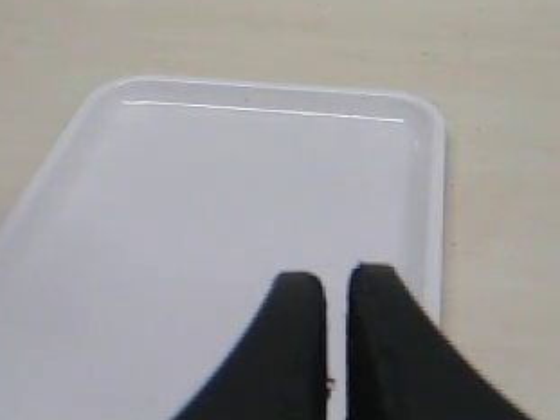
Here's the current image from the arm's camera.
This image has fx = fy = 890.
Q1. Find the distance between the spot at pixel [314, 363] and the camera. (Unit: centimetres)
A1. I'd estimate 9.2 cm.

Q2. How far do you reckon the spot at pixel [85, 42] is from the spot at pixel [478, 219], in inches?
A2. The distance is about 11.5 in.

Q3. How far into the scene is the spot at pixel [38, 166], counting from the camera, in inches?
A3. 18.8 in or so.

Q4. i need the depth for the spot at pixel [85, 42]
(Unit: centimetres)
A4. Approximately 58.2 cm.

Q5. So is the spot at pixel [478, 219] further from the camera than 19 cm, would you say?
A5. yes

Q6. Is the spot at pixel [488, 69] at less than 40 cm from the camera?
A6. no

